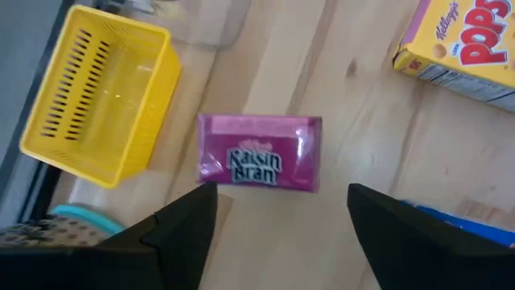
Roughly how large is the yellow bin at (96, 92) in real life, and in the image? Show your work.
Actual size ≈ 15.0 cm
Opposite edges: (75, 174), (133, 20)
Size in pixels = √((133 - 75)² + (174 - 20)²) = 165 px
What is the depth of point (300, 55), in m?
0.27
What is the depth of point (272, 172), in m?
0.14
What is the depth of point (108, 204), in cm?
29.5
